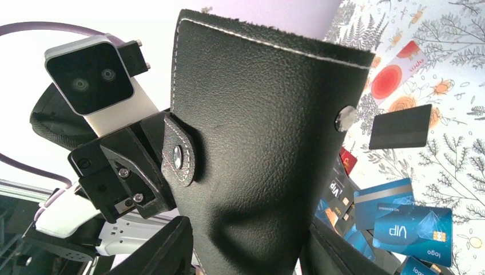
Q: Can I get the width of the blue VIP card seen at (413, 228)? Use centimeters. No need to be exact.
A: 5 cm
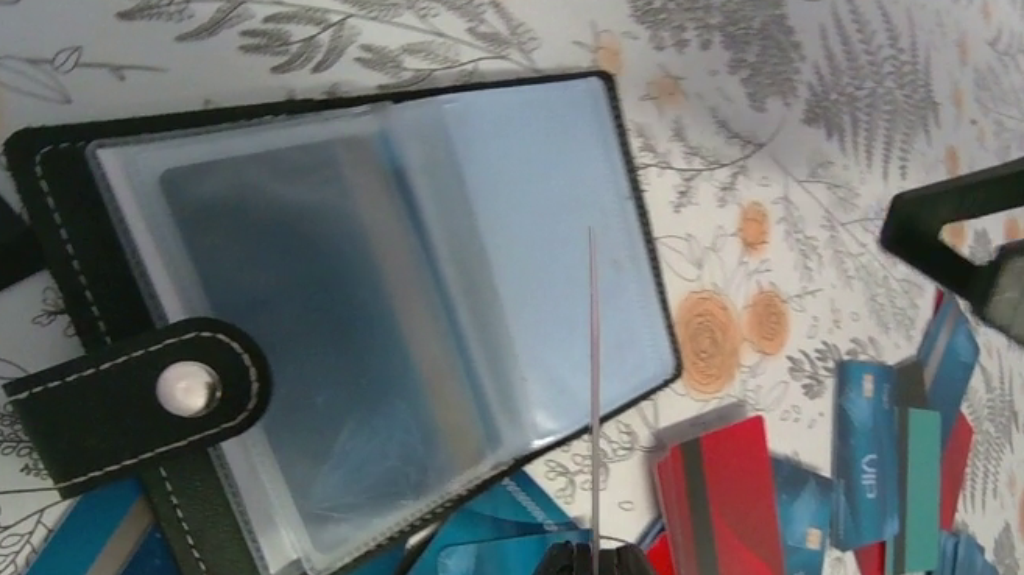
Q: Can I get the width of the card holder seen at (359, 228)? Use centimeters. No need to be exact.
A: 10 cm
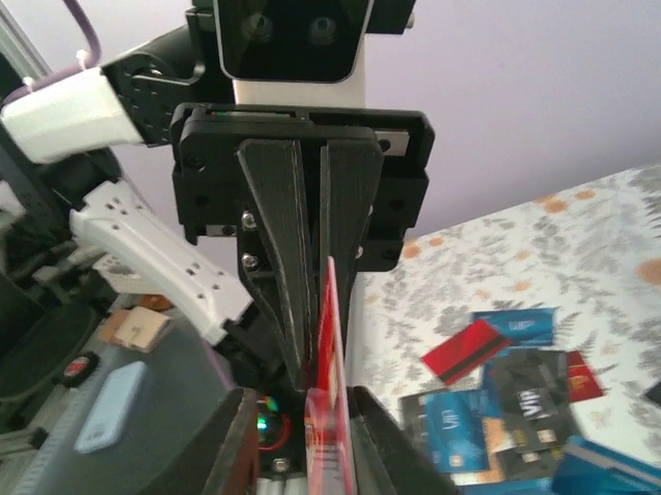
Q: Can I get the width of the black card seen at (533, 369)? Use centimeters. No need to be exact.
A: 6 cm
